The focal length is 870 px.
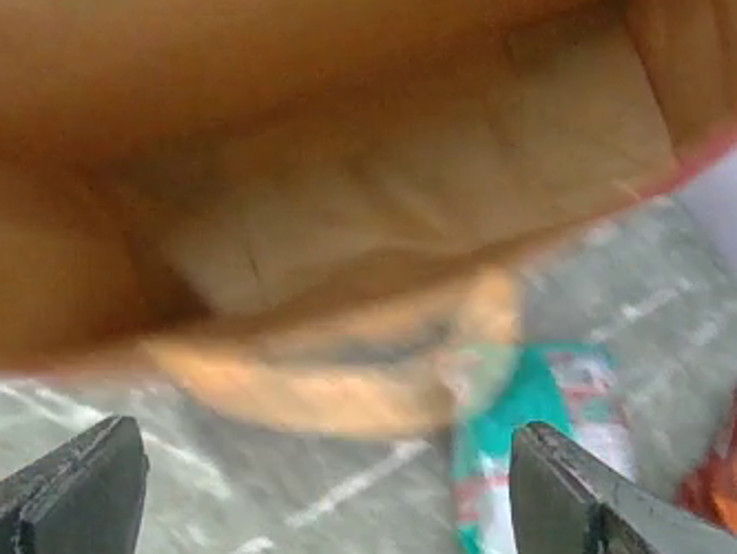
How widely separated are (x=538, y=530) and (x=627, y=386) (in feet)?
1.595

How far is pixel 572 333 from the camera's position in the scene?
0.590m

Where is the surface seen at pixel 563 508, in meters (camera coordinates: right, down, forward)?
(0.025, 0.029, 0.109)

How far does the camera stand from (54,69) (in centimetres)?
29.5

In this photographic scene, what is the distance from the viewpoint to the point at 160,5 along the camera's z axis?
29.0 centimetres

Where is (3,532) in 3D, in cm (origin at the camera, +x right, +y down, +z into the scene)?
(-3.9, 2.7, 9.1)

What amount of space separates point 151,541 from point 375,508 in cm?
13.0

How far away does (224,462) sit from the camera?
1.642 feet

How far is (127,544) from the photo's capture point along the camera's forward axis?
5.30 inches

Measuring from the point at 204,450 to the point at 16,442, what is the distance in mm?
104

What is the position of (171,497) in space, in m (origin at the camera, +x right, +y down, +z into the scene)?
(-0.112, 0.125, 0.486)

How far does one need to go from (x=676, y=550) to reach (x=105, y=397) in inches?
17.87

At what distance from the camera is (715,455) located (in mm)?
541

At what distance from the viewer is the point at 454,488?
52.5 cm

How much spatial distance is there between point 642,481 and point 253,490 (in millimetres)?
253

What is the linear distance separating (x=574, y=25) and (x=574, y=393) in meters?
0.233

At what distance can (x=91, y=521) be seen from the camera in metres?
0.117

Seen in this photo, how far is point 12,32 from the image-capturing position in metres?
0.271
